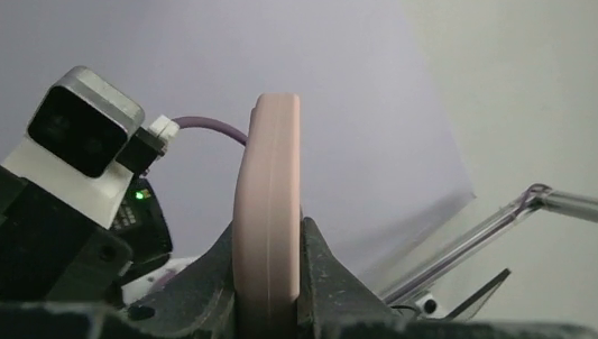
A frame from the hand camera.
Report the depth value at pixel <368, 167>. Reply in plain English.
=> In this image, the depth of pixel <368, 167> is roughly 923 mm.
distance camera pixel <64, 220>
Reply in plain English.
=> By my estimate, pixel <64, 220> is 214 mm from the camera.
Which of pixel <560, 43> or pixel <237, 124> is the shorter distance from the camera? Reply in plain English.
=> Between pixel <560, 43> and pixel <237, 124>, the lens is nearest to pixel <237, 124>.
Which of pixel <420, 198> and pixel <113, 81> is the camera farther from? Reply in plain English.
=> Of the two, pixel <420, 198> and pixel <113, 81>, the farther is pixel <420, 198>.
